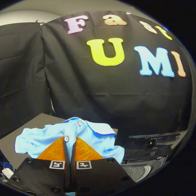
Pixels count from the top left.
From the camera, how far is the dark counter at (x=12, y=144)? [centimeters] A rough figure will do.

Maybe 15 centimeters.

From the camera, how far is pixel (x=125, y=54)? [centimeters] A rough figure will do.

Maybe 66 centimeters.

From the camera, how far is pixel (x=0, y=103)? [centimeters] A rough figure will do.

Maybe 38 centimeters.

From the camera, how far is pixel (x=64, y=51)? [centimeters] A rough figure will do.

Maybe 73 centimeters.

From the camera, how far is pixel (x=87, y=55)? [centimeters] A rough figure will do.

Maybe 74 centimeters.

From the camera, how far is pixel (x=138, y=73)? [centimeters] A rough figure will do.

Maybe 68 centimeters.

